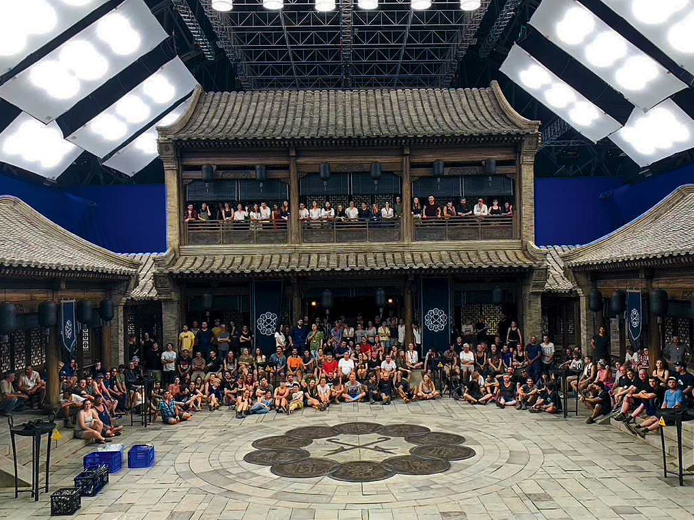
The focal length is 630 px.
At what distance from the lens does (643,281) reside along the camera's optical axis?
48.7 feet

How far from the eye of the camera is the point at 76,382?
1476 cm

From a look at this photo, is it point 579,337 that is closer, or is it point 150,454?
point 150,454

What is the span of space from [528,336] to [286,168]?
31.3ft

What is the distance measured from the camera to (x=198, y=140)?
2020cm

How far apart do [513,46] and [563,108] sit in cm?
371

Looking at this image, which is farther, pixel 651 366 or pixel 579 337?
pixel 579 337

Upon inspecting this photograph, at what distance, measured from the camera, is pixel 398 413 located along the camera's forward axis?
15.4m

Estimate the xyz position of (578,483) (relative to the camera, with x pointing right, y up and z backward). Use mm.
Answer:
(3700, -3568, -9963)

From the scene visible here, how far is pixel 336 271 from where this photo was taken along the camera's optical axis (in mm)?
18952

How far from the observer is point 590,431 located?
43.8 feet

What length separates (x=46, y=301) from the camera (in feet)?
46.1

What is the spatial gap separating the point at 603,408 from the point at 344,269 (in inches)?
322

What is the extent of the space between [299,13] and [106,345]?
1593 centimetres

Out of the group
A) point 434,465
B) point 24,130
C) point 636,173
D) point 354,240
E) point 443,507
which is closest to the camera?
point 443,507

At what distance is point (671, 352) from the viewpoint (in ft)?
48.1

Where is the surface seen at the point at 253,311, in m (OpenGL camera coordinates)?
(-3.01, -1.66, -20.33)

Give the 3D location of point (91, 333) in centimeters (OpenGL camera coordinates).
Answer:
(-775, -223, -1931)

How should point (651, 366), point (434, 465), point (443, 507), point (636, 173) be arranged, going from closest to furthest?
point (443, 507)
point (434, 465)
point (651, 366)
point (636, 173)

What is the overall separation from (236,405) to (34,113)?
13.8 meters

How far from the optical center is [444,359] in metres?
18.8

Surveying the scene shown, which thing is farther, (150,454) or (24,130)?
(24,130)

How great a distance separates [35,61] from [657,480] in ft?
70.8
